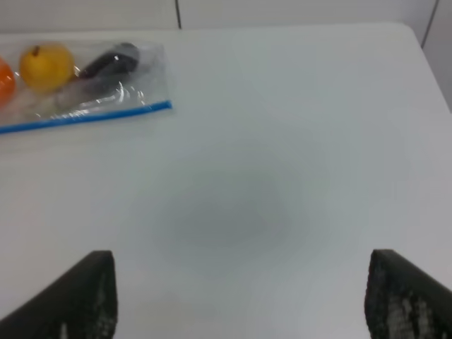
**Question:** remaining fingertip advance to the narrow blue zip strip?
A. 22.5 inches B. 15.8 inches
**Answer:** B

**Question:** In which direction and by how much should the end effector translate sideways to align with the narrow blue zip strip?
A. right 2.6 inches B. left 2.6 inches
**Answer:** B

